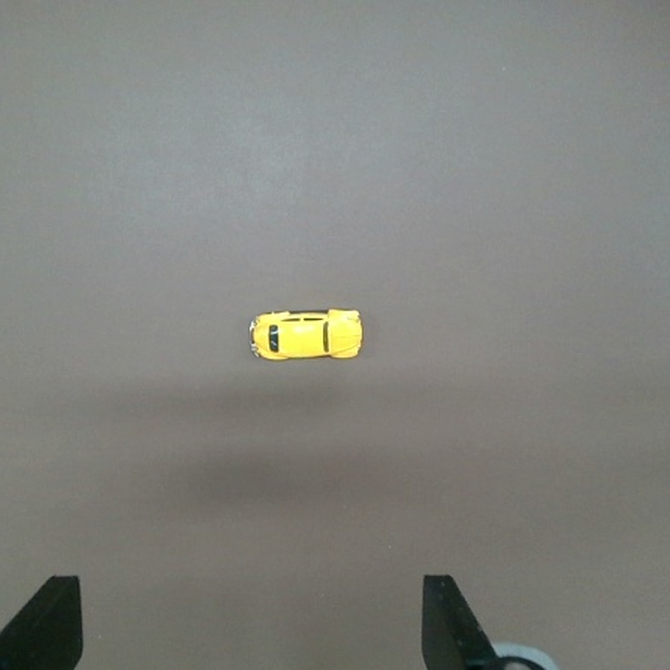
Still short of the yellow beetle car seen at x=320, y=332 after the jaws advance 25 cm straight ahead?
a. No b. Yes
b. Yes
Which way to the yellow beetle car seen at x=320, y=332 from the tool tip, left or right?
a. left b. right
b. right
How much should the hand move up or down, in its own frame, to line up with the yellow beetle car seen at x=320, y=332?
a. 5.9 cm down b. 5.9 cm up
b. 5.9 cm up
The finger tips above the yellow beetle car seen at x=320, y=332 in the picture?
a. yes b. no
b. no
